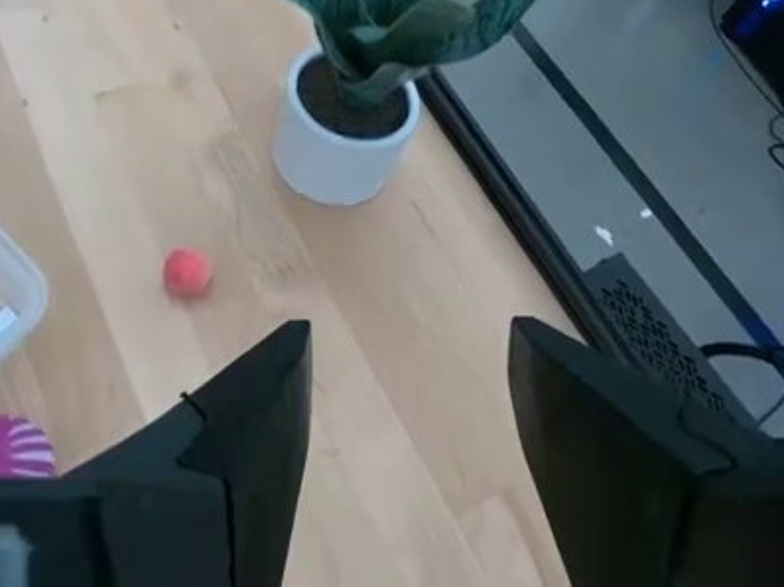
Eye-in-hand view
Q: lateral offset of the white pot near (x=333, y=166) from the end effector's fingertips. It comes to 21 mm left.
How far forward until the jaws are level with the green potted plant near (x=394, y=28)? Around 231 mm forward.
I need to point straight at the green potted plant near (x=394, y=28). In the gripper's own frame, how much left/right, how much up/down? Move the gripper 12 mm right and 41 mm up.
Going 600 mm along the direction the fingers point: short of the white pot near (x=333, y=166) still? no
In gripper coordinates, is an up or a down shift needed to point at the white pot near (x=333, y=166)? In the end effector's frame, the vertical direction toward the white pot near (x=333, y=166) is down.
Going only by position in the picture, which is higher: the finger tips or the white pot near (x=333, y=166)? In the picture, the white pot near (x=333, y=166) appears higher than the finger tips.
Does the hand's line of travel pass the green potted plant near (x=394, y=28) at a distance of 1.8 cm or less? no
